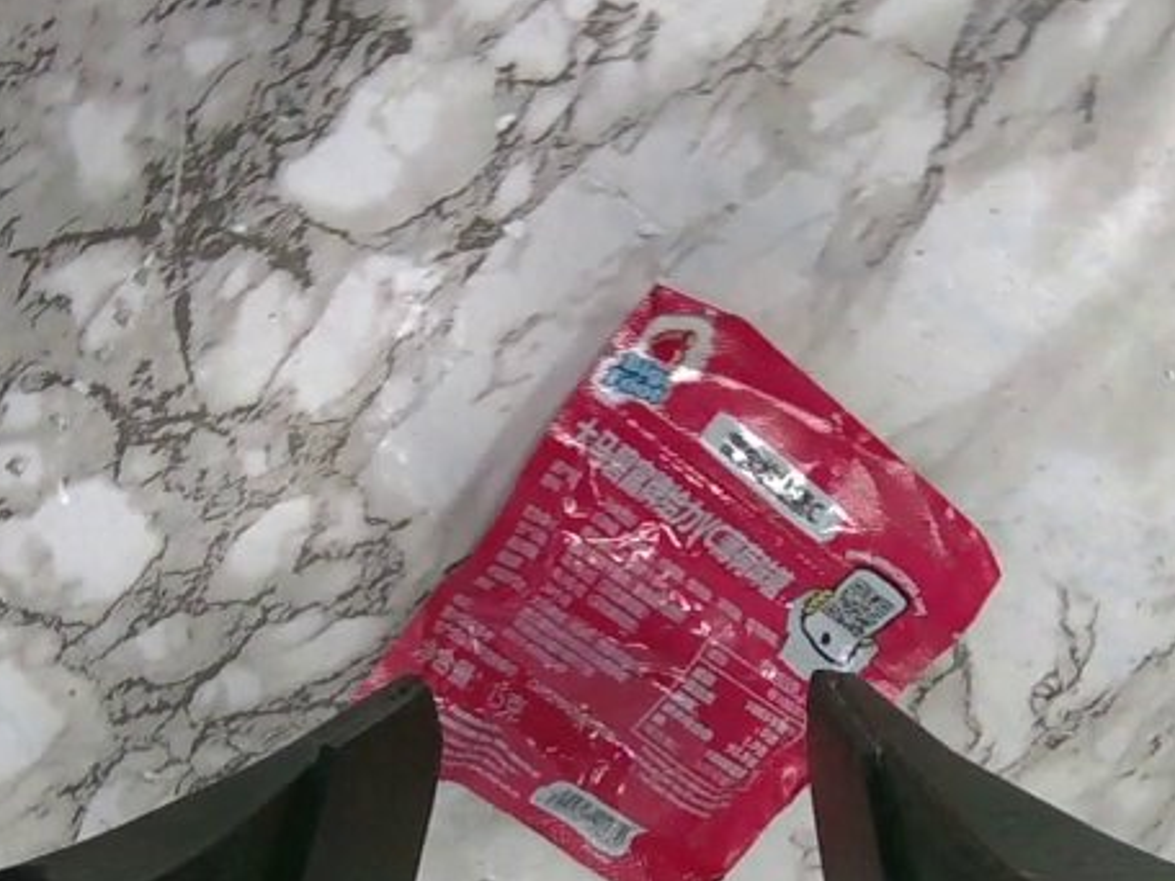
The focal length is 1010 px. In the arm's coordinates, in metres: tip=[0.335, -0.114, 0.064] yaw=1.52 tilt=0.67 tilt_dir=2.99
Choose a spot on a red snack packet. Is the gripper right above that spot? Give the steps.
Red snack packet: at (707, 542)
Where the gripper would land: (612, 627)
Offset right in the image ≈ 0.017 m
Offset up in the image ≈ 0.015 m
Image right, in the arm's axes = (cos(yaw), sin(yaw)) = (cos(1.52), sin(1.52)) = (0.051, 0.999)
Image up, in the arm's axes = (-sin(yaw), cos(yaw)) = (-0.999, 0.051)
Move = offset right × image right + offset up × image up = 0.017 × (0.051, 0.999) + 0.015 × (-0.999, 0.051) = (-0.014, 0.018) m
New position = tip + move = (0.335, -0.114) + (-0.014, 0.018) = (0.321, -0.096) m
Length of the move = √((-0.014)² + 0.018²) = 0.023 m
Lined up (within 0.02 m)? 0.023 ≥ 0.02, so no
